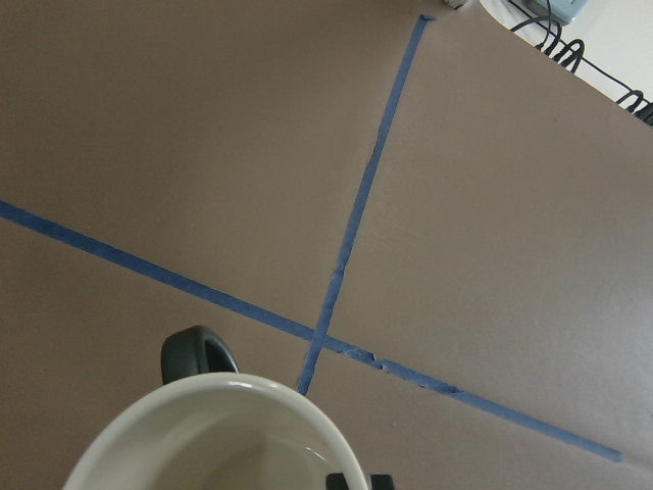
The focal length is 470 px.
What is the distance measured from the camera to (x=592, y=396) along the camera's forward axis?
1.479ft

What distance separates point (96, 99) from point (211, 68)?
3.56 inches

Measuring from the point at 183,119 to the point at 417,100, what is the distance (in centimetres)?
21.9

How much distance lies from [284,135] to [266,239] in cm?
9.0

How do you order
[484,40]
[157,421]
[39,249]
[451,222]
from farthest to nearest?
[484,40], [451,222], [39,249], [157,421]

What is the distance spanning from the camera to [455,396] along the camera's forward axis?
0.396 meters

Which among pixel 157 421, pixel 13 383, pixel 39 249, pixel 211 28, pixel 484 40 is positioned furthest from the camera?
pixel 484 40

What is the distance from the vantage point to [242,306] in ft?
1.134

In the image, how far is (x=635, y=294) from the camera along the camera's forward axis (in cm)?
50.5

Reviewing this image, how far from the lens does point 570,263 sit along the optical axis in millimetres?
479

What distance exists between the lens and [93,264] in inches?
12.40

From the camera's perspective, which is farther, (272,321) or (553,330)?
(553,330)

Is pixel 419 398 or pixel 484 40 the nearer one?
pixel 419 398

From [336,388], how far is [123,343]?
6.07 inches

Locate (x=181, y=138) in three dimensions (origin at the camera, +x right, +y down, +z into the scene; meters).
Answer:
(-0.109, -0.082, 0.356)

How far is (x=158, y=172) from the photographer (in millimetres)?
344

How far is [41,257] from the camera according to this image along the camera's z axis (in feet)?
0.999

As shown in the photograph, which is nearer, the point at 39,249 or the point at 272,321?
the point at 39,249

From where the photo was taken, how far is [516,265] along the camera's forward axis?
0.452 metres

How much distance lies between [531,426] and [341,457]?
0.332m

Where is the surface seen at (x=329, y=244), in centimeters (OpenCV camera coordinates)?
(0.2, -0.3, 38.3)

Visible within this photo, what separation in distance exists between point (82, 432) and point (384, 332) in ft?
0.730

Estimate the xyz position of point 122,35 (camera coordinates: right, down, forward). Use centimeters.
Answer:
(-15.4, -16.0, 35.7)
